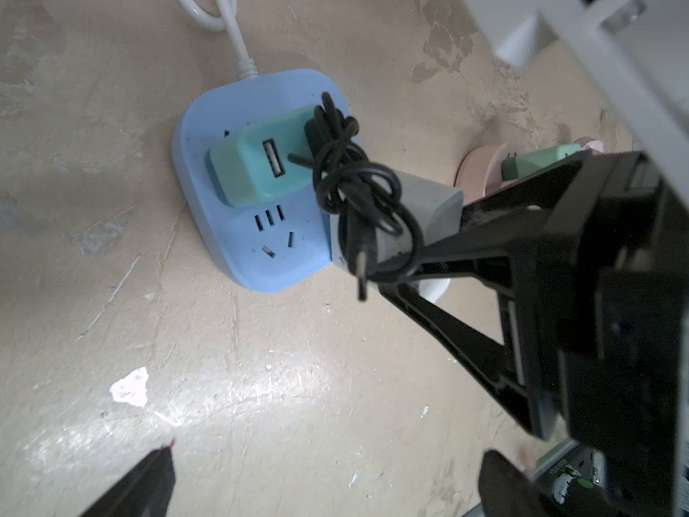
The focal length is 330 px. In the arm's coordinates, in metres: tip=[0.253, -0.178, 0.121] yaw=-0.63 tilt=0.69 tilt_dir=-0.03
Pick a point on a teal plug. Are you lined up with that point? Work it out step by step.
Teal plug: at (258, 176)
Spot straight below the gripper: (220, 316)
Offset right in the picture ≈ 0.002 m
Offset up in the picture ≈ 0.067 m
Picture right, in the arm's axes = (cos(yaw), sin(yaw)) = (cos(-0.63), sin(-0.63)) = (0.808, -0.589)
Picture up, in the arm's axes = (-sin(yaw), cos(yaw)) = (0.589, 0.808)
Move = offset right × picture right + offset up × picture up = 0.002 × (0.808, -0.589) + 0.067 × (0.589, 0.808) = (0.041, 0.053) m
Goal = tip + move = (0.253, -0.178) + (0.041, 0.053) = (0.294, -0.125) m
Distance to move = √(0.041² + 0.053²) = 0.067 m
Lined up (within 0.02 m)? 0.067 ≥ 0.02, so no
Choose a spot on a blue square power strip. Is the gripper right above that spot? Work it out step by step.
Blue square power strip: at (268, 243)
Spot straight below the gripper: (220, 316)
Offset right in the picture ≈ 0.020 m
Offset up in the picture ≈ 0.037 m
Picture right, in the arm's axes = (cos(yaw), sin(yaw)) = (cos(-0.63), sin(-0.63)) = (0.808, -0.589)
Picture up, in the arm's axes = (-sin(yaw), cos(yaw)) = (0.589, 0.808)
Move = offset right × picture right + offset up × picture up = 0.020 × (0.808, -0.589) + 0.037 × (0.589, 0.808) = (0.038, 0.018) m
Goal = tip + move = (0.253, -0.178) + (0.038, 0.018) = (0.291, -0.160) m
Distance to move = √(0.038² + 0.018²) = 0.042 m
Lined up (within 0.02 m)? 0.042 ≥ 0.02, so no
